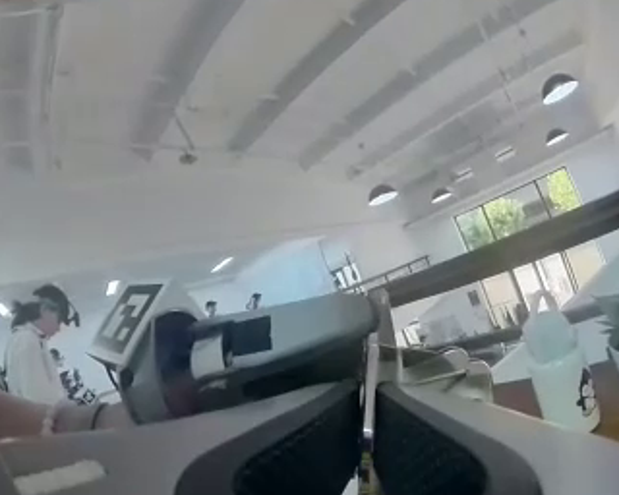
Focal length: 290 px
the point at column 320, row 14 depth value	261cm
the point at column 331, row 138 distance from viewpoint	488cm
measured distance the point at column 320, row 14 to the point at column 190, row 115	194cm
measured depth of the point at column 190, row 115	347cm
